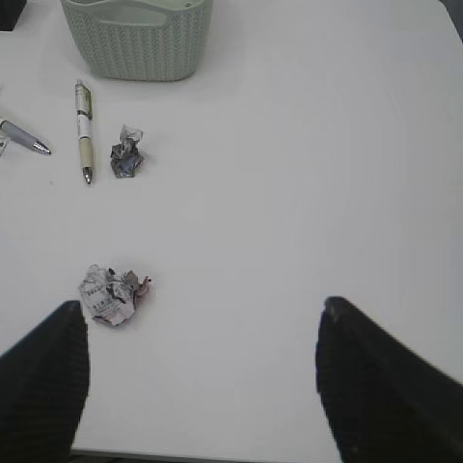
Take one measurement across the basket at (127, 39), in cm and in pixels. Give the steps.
Real size: about 13.4 cm
Edge pixels: (75, 40), (205, 40)
Apparent size = 205 - 75 = 130 px
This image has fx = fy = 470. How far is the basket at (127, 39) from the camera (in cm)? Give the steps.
Depth = focal length * real size / apparent size = 470 * 13.4 / 130 = 48.4 cm
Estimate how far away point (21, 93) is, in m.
0.51
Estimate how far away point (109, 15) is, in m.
0.46
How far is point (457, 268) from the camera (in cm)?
38.9
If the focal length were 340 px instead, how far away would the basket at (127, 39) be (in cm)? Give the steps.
Depth = focal length * real size / apparent size = 340 * 13.4 / 130 = 35.0 cm
